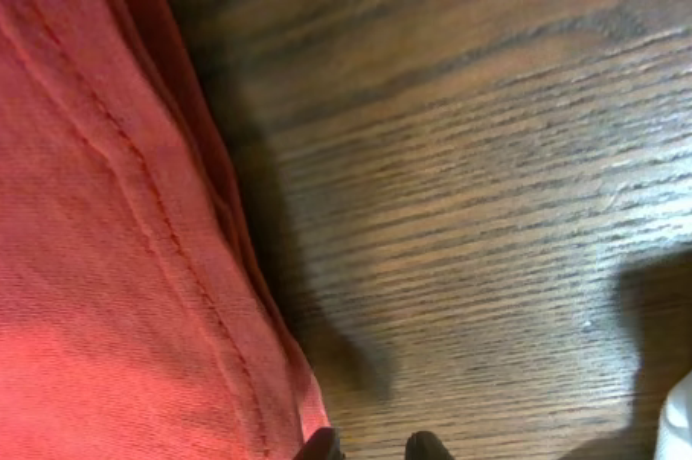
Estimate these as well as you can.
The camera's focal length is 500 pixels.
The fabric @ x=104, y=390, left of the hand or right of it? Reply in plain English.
Measured against the claw, the fabric @ x=104, y=390 lies left.
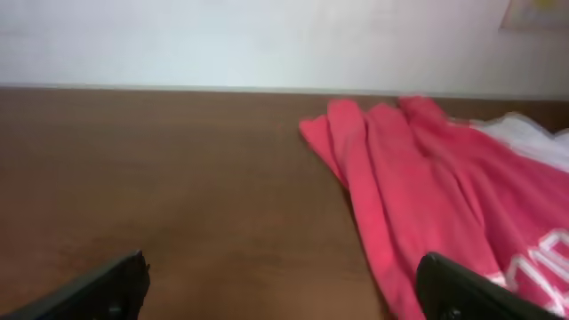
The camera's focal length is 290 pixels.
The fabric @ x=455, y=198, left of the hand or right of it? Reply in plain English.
Measured against the claw, the fabric @ x=455, y=198 lies right.
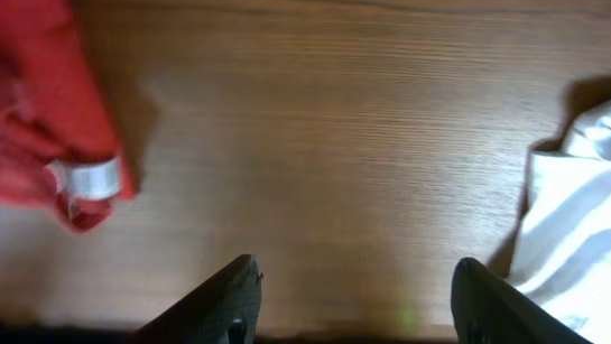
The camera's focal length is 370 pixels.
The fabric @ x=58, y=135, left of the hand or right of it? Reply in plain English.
Measured against the claw, the fabric @ x=58, y=135 lies left.
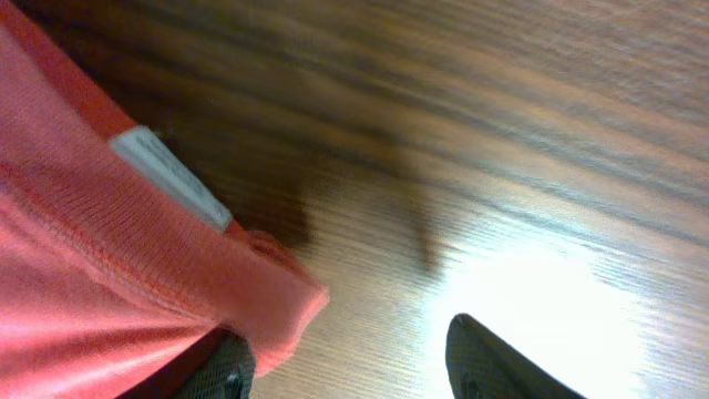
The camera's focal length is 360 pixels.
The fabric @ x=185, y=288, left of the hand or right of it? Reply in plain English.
Measured against the claw, the fabric @ x=185, y=288 lies left.
